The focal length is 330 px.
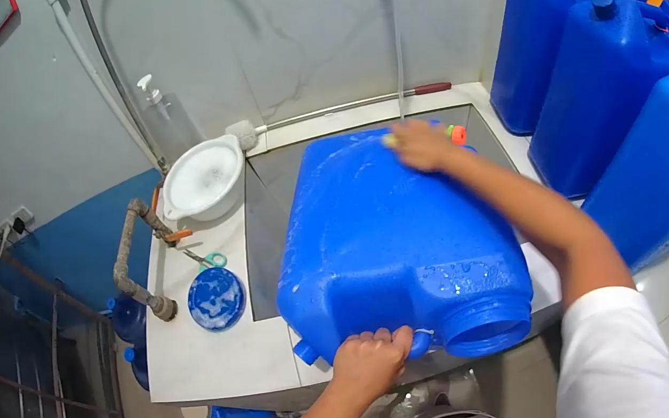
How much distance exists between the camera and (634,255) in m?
0.358

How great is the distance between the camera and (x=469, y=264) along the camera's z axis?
0.345m

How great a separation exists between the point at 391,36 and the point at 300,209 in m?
0.485

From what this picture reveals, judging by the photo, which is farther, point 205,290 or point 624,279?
point 205,290

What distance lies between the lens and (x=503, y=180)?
32.3 cm

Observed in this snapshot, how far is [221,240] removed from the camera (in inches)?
26.70

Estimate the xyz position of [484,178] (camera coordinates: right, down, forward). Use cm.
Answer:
(16.9, -3.6, 34.4)

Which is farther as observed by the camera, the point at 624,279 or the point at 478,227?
the point at 478,227

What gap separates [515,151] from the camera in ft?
2.167

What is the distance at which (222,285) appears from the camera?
587 millimetres

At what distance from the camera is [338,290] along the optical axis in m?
0.380

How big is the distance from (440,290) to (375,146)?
0.277 m

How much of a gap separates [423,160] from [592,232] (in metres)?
0.252

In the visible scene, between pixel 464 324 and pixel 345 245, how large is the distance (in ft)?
0.570

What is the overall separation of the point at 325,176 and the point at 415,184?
0.150m

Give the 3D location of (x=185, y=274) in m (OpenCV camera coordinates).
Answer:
(-0.325, 0.136, 0.644)

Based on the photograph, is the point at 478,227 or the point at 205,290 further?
the point at 205,290

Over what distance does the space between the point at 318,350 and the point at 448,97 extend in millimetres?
682

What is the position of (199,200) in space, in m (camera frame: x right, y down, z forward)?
(-0.291, -0.018, 0.664)

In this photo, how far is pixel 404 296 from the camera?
370 millimetres

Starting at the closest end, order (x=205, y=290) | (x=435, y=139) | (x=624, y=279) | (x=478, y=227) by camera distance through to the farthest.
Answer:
(x=624, y=279)
(x=478, y=227)
(x=435, y=139)
(x=205, y=290)

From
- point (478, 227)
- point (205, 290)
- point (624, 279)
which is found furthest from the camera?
point (205, 290)

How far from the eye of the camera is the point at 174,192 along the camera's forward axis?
2.269 ft
